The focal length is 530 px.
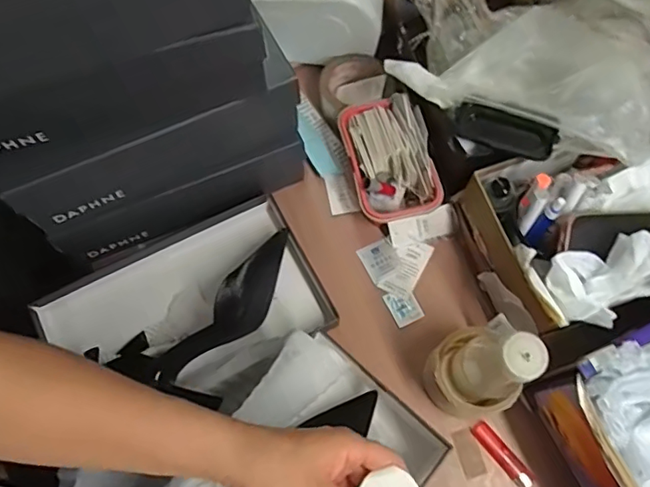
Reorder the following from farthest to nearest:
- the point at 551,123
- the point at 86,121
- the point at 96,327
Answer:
the point at 96,327 > the point at 551,123 > the point at 86,121

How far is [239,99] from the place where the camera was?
0.526 m

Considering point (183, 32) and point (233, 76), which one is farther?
point (233, 76)

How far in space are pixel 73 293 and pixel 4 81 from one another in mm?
291

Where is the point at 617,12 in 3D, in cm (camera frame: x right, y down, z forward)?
(34.0, -26.9, 60.2)

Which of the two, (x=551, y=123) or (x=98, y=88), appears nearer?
(x=98, y=88)

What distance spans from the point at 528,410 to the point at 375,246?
26.5cm

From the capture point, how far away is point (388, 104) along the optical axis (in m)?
0.684

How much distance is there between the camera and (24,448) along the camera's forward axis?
13.57 inches

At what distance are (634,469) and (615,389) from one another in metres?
0.079

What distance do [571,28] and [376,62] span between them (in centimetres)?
25.7

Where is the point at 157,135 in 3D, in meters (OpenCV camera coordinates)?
(-0.162, -0.105, 0.519)

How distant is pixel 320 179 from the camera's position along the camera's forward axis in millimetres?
688

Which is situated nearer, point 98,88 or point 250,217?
point 98,88

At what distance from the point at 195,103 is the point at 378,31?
0.317m

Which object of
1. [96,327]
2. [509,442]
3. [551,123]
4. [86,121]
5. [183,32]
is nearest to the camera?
[183,32]

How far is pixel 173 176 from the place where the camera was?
581 millimetres

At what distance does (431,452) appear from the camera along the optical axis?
57.5 cm

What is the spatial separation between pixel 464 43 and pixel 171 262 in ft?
1.459

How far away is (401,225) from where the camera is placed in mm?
656

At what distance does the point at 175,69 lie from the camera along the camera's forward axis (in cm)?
45.9

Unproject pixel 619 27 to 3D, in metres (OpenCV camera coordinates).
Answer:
(0.339, -0.249, 0.595)

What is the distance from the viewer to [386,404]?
58.6 cm
